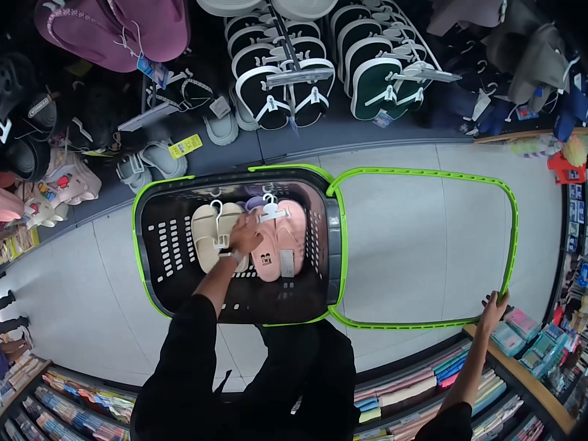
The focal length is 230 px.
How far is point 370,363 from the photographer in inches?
40.22

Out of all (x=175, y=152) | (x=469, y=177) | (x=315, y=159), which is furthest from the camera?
(x=315, y=159)

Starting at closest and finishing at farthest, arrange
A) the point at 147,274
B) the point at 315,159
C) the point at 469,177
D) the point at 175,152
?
the point at 469,177, the point at 147,274, the point at 175,152, the point at 315,159

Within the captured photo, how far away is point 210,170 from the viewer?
0.750m

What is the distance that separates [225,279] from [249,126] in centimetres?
50.8

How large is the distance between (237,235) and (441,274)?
1.073m

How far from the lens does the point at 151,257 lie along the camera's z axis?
51.6 cm

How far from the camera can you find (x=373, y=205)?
0.938m

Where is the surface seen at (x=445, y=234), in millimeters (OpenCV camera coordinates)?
(786, 59, 969)

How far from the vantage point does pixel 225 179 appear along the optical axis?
18.80 inches

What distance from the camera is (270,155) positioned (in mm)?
759

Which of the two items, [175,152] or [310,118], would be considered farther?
[175,152]

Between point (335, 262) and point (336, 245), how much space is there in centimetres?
3.7

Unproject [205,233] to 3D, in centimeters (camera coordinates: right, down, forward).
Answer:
(-29.9, 4.2, 72.0)

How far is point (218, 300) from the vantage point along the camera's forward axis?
419 mm

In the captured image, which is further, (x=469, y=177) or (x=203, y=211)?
(x=203, y=211)

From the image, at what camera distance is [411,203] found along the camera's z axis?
37.69 inches

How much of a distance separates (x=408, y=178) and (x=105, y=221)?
151.9 cm

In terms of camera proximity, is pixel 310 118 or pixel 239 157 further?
pixel 239 157

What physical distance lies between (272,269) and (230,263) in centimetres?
21.1

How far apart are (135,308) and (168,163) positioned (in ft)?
2.890

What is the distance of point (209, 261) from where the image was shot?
0.726 meters

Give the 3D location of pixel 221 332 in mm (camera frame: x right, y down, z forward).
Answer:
(-359, 550, 972)
